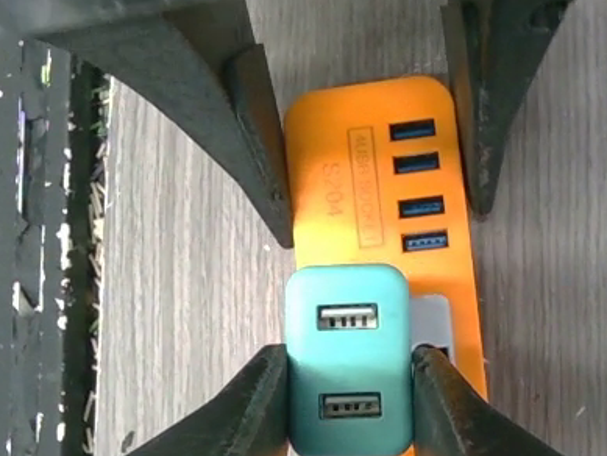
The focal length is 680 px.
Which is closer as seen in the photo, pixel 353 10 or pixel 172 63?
pixel 172 63

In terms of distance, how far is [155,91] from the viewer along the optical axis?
0.138 meters

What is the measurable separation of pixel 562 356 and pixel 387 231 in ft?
0.229

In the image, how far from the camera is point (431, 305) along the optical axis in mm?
178

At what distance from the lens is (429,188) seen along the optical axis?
184 millimetres

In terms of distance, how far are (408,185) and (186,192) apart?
0.271ft

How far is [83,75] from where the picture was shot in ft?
0.813

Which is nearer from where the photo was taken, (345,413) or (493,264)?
(345,413)

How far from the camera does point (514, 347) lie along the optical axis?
0.202 m

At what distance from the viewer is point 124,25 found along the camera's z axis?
0.375 ft

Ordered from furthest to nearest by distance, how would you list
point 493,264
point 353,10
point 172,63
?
point 353,10
point 493,264
point 172,63

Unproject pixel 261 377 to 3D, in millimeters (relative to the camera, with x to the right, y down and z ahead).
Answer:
(-7, 27, 122)

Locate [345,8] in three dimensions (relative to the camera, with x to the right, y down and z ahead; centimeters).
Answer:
(1.5, -7.2, 22.9)

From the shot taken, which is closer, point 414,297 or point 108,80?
point 414,297

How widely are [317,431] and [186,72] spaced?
74 millimetres

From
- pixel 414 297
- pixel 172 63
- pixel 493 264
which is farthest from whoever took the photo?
pixel 493 264

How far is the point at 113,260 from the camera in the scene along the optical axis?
0.771 feet

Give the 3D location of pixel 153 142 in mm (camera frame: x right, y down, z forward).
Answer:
(-50, -28, 237)

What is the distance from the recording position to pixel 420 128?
0.611ft

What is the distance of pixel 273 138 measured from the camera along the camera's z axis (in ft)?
0.594

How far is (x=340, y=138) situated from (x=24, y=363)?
0.136m

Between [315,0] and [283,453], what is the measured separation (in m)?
0.159
